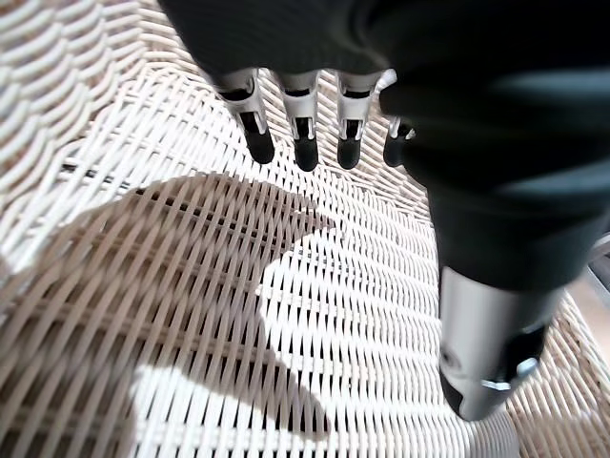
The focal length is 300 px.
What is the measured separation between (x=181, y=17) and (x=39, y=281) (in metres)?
0.10

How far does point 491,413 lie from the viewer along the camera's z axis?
8.0cm

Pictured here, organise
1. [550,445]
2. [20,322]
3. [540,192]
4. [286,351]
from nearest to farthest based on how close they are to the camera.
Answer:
[540,192]
[20,322]
[286,351]
[550,445]

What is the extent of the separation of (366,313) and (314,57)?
146 mm

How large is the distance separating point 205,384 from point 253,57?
0.364 ft

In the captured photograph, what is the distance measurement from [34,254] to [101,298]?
0.085 ft

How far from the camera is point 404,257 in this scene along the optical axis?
23.3 cm

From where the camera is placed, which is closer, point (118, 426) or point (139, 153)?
point (118, 426)

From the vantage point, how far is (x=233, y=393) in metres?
0.12

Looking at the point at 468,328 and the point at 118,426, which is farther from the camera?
the point at 118,426

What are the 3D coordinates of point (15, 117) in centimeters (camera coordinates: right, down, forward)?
(-9.8, -4.3, 9.8)

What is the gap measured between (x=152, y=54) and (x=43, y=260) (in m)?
0.13

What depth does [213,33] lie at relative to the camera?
0.07 meters

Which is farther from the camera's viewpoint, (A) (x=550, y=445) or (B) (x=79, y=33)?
(A) (x=550, y=445)

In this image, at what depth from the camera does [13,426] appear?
0.08 meters

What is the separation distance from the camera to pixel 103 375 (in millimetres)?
99

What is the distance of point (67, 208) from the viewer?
0.12 metres

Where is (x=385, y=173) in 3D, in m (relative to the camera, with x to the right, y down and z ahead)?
(0.059, -0.059, 0.238)

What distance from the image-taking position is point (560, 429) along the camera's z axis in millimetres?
200

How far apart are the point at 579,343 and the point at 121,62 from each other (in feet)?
1.12

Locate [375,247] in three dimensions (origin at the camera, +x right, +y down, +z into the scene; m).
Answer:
(0.047, 0.001, 0.219)

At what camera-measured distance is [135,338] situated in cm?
10.9

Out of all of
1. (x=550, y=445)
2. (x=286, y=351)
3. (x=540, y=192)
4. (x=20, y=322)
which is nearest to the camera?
(x=540, y=192)
